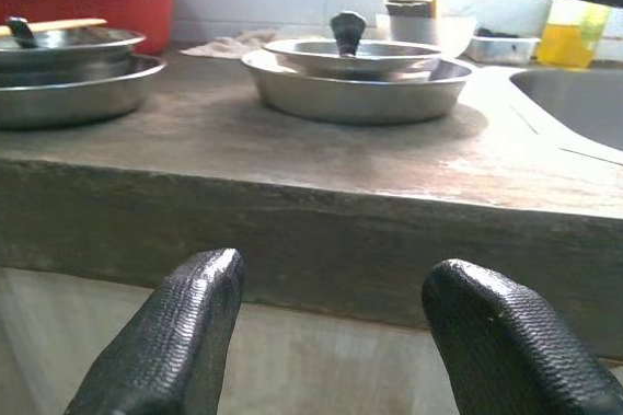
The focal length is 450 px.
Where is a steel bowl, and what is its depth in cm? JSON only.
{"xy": [406, 100], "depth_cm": 30.4}
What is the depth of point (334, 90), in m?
0.298
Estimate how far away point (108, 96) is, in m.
0.302
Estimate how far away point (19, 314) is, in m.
0.346
